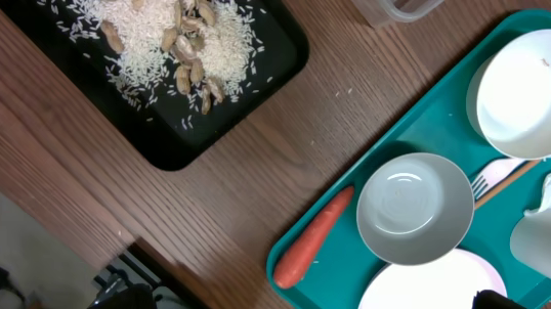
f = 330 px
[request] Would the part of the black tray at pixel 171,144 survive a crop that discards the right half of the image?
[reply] yes
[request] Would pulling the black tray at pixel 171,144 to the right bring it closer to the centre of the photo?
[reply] yes
